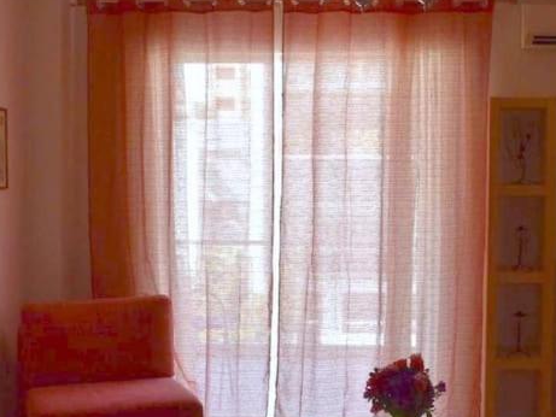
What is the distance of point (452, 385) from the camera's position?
444cm

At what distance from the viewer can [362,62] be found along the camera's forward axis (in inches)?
175

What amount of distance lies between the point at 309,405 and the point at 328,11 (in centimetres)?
214

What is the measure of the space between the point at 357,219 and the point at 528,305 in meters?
1.08

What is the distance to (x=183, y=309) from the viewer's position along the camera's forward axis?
4670mm

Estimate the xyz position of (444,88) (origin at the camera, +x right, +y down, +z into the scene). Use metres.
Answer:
(0.88, -0.64, 4.36)

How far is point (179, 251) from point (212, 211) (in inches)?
11.3

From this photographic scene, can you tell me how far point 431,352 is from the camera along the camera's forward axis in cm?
446

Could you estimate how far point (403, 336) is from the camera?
4.48 meters

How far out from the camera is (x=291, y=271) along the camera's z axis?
14.9 ft

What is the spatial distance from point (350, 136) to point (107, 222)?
1.41 m

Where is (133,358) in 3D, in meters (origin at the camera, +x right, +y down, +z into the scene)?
(-0.72, 0.76, 4.35)

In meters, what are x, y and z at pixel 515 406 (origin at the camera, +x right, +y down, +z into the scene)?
(1.34, 1.12, 4.59)

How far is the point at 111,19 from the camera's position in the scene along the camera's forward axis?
4.66 meters

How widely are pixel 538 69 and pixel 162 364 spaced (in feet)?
8.34

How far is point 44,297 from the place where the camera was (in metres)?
4.86

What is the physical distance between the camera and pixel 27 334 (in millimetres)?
4275

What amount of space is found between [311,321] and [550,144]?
5.20 ft
